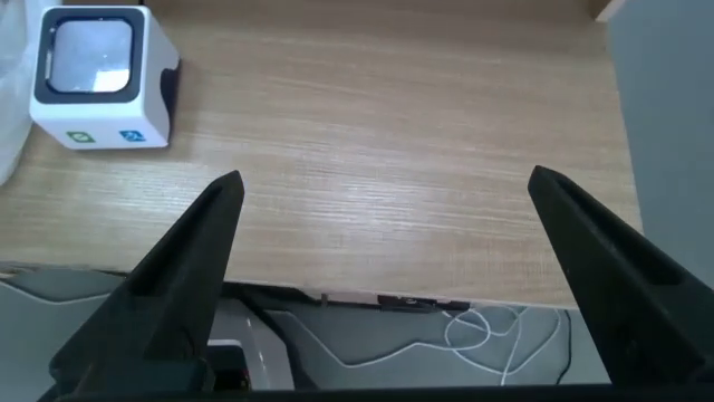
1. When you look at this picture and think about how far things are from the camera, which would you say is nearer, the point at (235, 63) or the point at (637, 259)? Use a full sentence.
In the depth comparison of the point at (235, 63) and the point at (637, 259), the closer one is the point at (637, 259).
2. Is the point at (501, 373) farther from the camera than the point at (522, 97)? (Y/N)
Y.
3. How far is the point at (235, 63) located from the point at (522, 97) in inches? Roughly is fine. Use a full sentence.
The distance from the point at (235, 63) to the point at (522, 97) is 13 in.
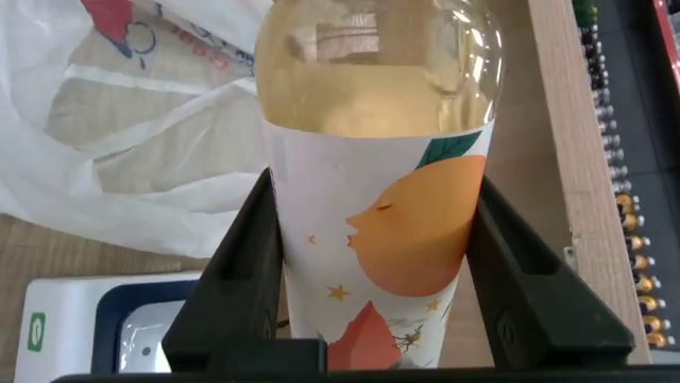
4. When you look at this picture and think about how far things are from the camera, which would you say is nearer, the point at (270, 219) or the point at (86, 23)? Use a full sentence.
In the depth comparison of the point at (270, 219) and the point at (86, 23), the closer one is the point at (270, 219).
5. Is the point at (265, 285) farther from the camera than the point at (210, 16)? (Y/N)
N.
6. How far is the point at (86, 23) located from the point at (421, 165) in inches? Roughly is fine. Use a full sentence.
The distance from the point at (86, 23) to the point at (421, 165) is 10 in.
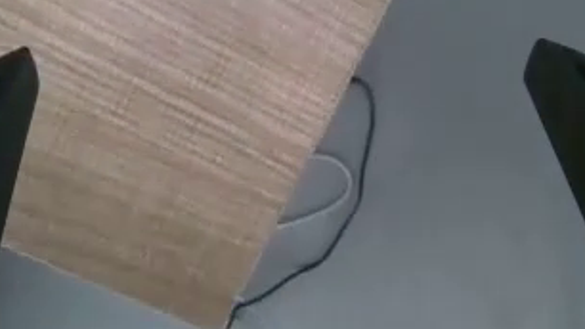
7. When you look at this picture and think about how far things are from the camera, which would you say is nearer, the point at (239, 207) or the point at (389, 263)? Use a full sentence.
In the depth comparison of the point at (239, 207) and the point at (389, 263), the closer one is the point at (239, 207).
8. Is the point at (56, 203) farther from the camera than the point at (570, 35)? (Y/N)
N.
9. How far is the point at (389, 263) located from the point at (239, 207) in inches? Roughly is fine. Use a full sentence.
The distance from the point at (389, 263) to the point at (239, 207) is 35 in.
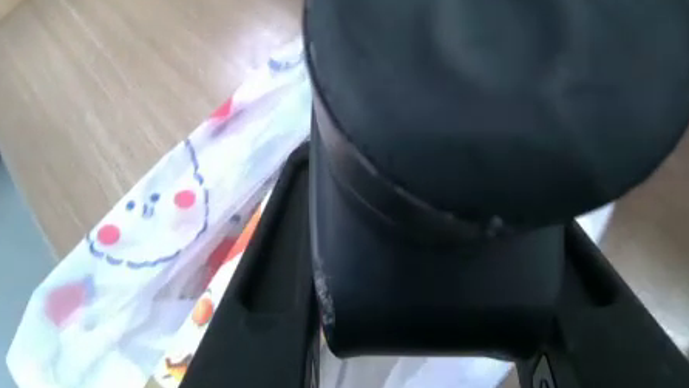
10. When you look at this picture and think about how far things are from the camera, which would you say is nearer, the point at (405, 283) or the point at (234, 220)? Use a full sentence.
In the depth comparison of the point at (405, 283) and the point at (234, 220), the closer one is the point at (405, 283).
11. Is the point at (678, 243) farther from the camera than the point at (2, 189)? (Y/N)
N.
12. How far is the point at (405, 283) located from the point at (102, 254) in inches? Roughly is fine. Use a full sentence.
The distance from the point at (405, 283) to the point at (102, 254) is 10 in.
